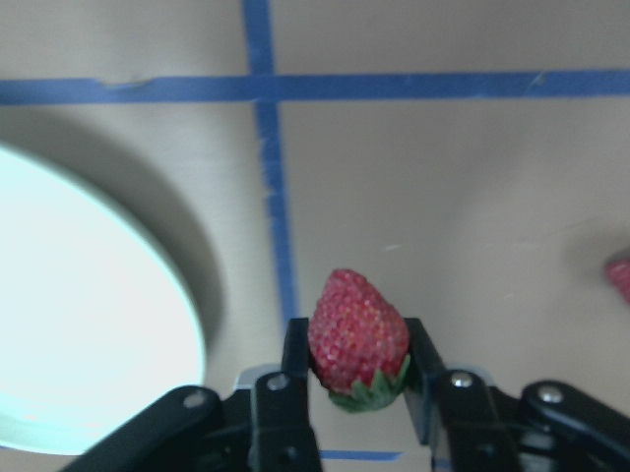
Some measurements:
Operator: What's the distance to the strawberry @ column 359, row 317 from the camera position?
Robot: Looks like 126 mm.
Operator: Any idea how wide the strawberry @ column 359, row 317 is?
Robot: Maybe 29 mm.
